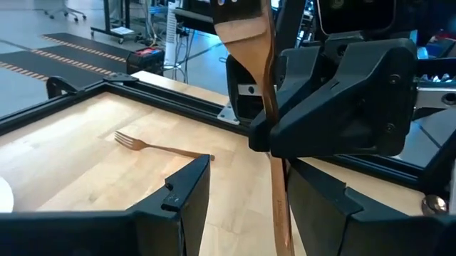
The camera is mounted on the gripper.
### Measure how far the copper fork at pixel (145, 145) is from the gripper's fingertips.
A) 13 inches
B) 26 inches
C) 7 inches
D) 4 inches
A

